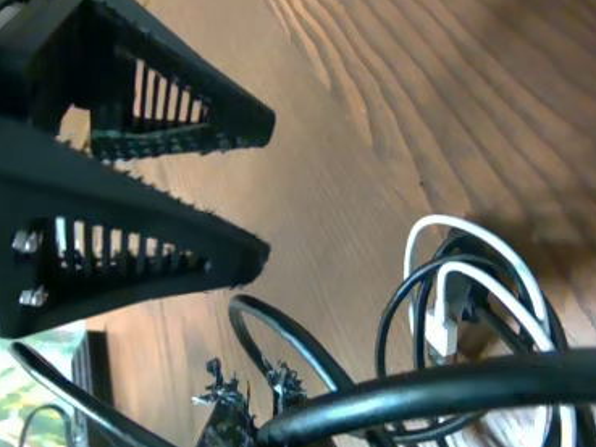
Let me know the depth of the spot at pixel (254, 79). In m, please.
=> ~0.409 m
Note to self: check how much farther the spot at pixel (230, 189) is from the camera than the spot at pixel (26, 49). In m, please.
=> ~0.266 m
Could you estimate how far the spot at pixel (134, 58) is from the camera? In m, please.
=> ~0.181 m
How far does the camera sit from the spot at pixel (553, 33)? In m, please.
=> ~0.220 m
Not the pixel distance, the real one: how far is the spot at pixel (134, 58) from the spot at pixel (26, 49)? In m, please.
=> ~0.046 m
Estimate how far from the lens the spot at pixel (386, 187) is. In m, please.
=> ~0.274 m
